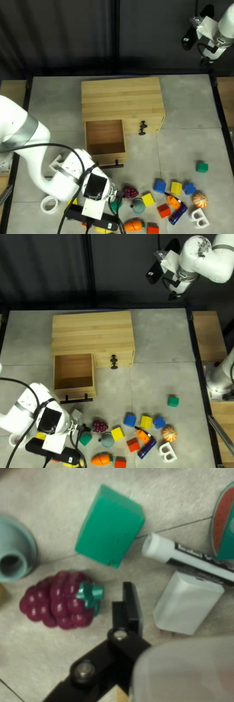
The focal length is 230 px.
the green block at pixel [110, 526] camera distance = 15 cm.
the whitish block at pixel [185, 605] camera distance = 19 cm.
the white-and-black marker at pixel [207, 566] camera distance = 18 cm.
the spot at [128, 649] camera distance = 10 cm.
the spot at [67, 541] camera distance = 18 cm.
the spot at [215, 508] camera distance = 17 cm.
